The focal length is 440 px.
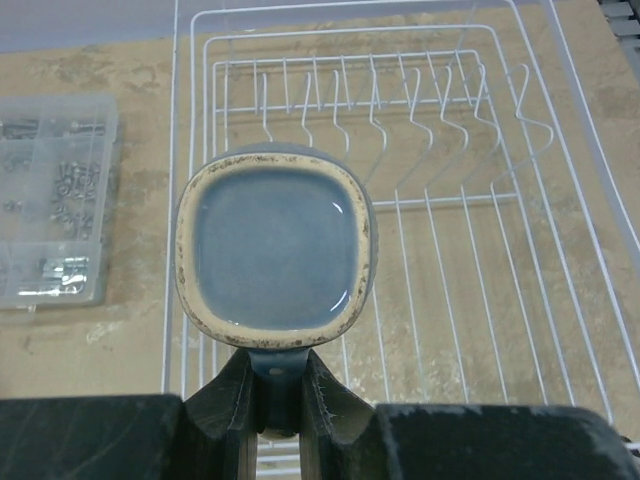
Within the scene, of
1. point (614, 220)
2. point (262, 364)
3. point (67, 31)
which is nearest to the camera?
point (262, 364)

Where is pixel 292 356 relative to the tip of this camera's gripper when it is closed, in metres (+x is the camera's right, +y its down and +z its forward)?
(0.007, -0.009, -0.038)

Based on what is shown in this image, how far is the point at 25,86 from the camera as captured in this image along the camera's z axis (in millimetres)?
448

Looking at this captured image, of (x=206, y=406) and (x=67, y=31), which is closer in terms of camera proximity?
(x=206, y=406)

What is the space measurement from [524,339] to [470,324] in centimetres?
4.6

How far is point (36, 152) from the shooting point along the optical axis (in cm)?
37.9

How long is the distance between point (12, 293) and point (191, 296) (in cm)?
32.7

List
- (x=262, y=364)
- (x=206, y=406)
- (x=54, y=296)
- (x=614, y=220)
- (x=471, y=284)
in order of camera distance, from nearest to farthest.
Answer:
1. (x=206, y=406)
2. (x=262, y=364)
3. (x=54, y=296)
4. (x=471, y=284)
5. (x=614, y=220)

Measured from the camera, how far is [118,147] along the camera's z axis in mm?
409

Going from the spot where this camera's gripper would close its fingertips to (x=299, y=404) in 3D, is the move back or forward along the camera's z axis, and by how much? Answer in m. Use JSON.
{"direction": "back", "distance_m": 0.033}

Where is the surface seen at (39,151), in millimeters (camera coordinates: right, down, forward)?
(-259, -82, 379)

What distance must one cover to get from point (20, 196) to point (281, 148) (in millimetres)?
376

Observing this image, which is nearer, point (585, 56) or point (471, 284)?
point (471, 284)

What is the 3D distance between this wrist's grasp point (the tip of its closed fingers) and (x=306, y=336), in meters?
0.057

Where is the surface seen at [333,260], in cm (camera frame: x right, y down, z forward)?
(0.3, 0.4, 9.2)

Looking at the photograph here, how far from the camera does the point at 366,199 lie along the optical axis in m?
0.095

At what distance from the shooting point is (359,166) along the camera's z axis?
43.1 cm

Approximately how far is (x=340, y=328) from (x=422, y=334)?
11.85 inches

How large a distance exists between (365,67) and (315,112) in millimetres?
81

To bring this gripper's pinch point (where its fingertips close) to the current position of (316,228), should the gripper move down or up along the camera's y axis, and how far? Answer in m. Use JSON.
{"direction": "up", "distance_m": 0.040}

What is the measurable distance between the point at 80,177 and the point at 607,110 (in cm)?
53.0

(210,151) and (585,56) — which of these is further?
(585,56)

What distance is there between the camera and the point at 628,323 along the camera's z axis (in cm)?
39.0

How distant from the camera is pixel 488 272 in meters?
0.400

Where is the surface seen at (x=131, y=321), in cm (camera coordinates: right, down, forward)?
(-16.4, 7.1, 36.4)

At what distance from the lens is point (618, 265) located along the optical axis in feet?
1.345

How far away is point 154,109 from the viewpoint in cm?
44.4
